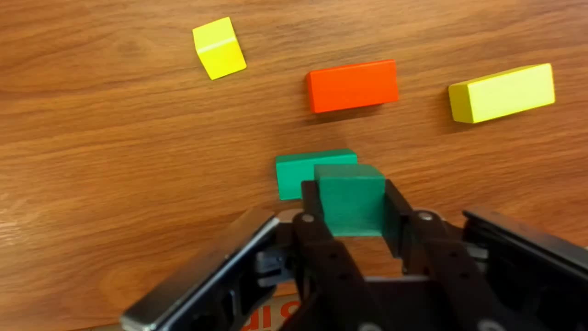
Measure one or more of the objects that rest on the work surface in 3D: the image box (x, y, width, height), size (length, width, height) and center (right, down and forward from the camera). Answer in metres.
- yellow block: [449, 63, 106, 60], [0.063, 0.030, 0.030], [0.152, -0.054, 0.255] m
- yellow block: [192, 17, 55, 63], [0.037, 0.030, 0.020], [-0.055, -0.086, 0.247] m

